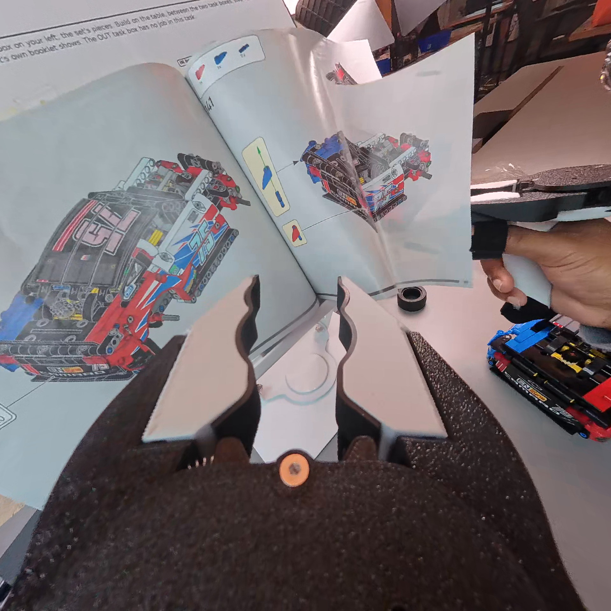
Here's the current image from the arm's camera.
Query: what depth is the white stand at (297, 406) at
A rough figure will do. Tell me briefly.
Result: Looks like 0.34 m.
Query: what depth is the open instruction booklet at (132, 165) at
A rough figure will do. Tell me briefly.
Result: Looks like 0.15 m.
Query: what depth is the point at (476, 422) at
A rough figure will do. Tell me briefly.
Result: Looks like 0.06 m.
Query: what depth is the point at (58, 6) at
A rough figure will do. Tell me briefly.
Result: Looks like 0.15 m.
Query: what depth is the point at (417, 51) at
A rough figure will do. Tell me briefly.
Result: Looks like 2.58 m.
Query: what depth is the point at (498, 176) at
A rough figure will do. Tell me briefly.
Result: Looks like 0.53 m.
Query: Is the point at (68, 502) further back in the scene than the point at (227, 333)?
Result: no
